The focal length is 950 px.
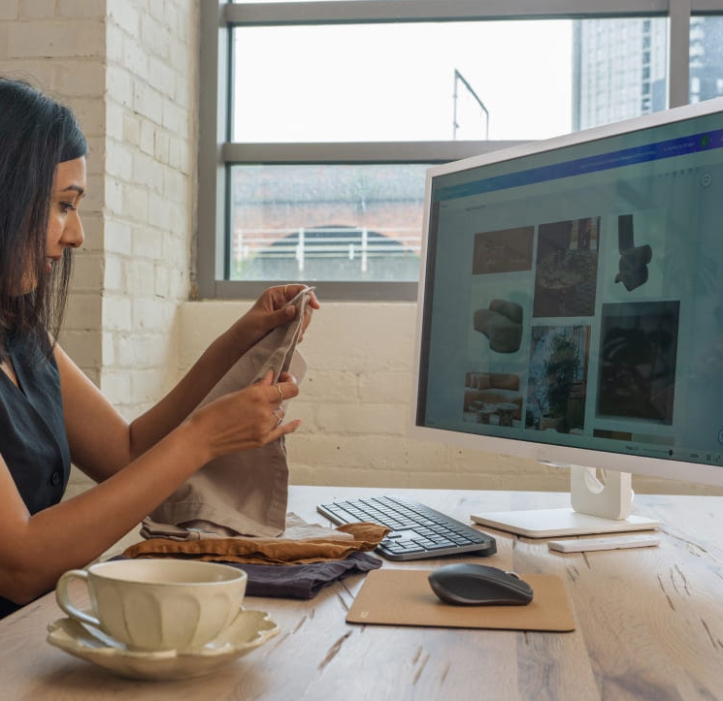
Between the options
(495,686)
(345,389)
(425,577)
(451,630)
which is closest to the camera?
(495,686)

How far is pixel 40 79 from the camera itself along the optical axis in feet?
6.79

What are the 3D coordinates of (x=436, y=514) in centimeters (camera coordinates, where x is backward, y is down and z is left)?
(-132, 23, -10)

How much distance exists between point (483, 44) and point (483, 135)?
26 cm

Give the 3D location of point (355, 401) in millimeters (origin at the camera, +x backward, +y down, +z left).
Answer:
(-2385, 128, 15)

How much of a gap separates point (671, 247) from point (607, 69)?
1610mm

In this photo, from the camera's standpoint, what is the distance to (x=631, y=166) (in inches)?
44.6

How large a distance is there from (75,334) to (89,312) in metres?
0.06

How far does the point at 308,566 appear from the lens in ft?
3.32

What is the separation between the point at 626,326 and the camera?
1.11 metres

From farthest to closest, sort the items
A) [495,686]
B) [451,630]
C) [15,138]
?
[15,138], [451,630], [495,686]

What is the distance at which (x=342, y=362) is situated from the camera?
2.39 m

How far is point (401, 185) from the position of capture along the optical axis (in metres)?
2.59

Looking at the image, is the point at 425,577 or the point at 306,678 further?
the point at 425,577

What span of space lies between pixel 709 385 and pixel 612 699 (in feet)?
1.44

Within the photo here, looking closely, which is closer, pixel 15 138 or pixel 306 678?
pixel 306 678

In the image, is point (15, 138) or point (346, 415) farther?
point (346, 415)

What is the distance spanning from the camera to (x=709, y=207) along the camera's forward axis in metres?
1.03

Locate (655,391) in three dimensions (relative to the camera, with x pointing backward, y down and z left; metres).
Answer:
(-1.07, 0.05, -0.33)

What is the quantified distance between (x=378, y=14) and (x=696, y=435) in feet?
6.14

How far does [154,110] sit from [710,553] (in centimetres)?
169

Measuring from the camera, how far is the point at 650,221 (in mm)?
1095

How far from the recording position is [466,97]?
2.58m
